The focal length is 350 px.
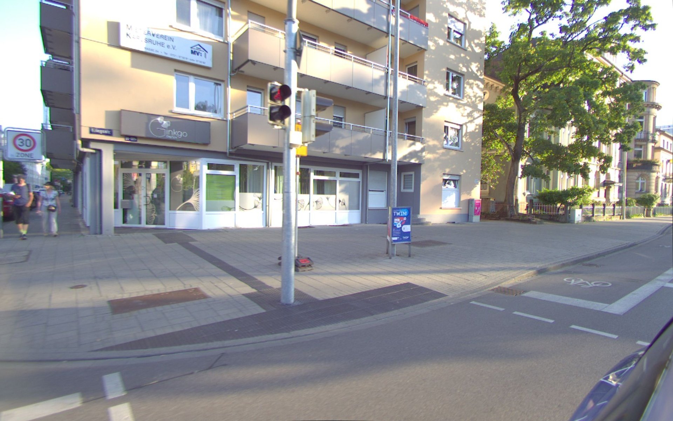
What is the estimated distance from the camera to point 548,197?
82.5 feet

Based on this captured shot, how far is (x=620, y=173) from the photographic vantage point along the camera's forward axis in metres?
41.7

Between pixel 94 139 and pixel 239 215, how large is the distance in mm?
5257

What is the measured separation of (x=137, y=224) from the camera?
519 inches

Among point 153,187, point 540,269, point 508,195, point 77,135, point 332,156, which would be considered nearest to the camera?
point 540,269

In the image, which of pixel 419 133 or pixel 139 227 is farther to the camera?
pixel 419 133

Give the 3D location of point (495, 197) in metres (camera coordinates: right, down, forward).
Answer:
(11.26, -0.61, 23.92)

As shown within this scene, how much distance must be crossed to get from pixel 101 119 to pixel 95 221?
10.1ft

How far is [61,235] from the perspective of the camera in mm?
10596

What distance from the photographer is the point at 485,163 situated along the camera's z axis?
25.3 meters

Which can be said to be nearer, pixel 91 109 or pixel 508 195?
pixel 91 109

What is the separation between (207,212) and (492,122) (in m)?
18.9

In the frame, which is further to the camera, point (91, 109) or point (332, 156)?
point (332, 156)

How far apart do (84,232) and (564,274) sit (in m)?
13.7

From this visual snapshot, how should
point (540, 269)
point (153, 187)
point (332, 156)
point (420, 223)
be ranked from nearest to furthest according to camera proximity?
point (540, 269) → point (153, 187) → point (332, 156) → point (420, 223)

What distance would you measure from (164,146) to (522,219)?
20375 mm

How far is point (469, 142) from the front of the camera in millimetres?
20034

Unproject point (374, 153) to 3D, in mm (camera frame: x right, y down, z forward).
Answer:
(1893, -2267, 15431)

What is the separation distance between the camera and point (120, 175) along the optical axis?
1320 centimetres

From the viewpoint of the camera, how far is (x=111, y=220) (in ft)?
36.4

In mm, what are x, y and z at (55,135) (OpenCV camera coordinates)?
(-12891, -3181, 16214)

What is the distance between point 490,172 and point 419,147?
10411mm

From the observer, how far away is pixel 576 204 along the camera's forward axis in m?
24.3
